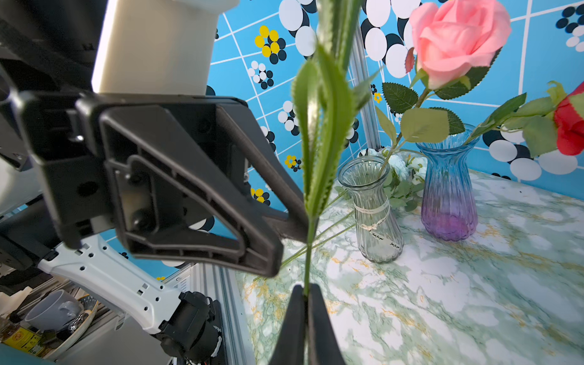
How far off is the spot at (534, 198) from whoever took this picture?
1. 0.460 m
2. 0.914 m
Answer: 1
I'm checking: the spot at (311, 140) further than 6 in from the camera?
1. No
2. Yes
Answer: 1
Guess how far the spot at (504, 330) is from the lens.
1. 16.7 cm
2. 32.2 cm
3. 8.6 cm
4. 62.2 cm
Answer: 2
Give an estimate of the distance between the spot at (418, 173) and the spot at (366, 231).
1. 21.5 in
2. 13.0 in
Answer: 2
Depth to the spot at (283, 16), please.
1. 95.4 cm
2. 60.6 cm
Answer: 2
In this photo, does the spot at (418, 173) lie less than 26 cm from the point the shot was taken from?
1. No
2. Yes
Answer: 1
